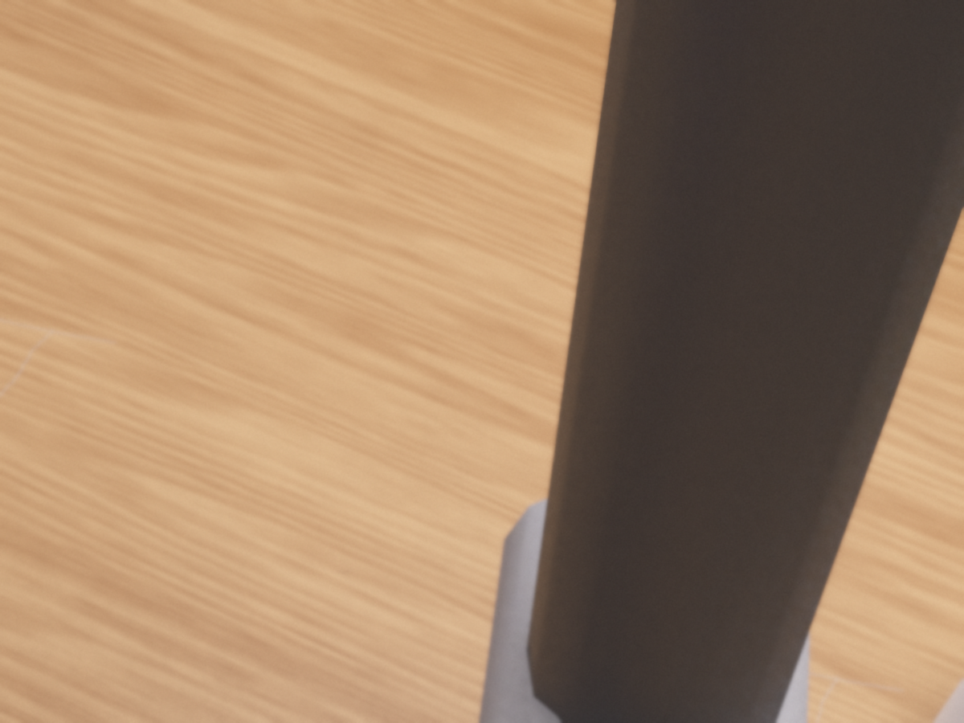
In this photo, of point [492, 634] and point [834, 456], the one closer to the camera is point [834, 456].
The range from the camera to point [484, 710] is 51.4 centimeters.
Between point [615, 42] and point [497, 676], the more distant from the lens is point [497, 676].
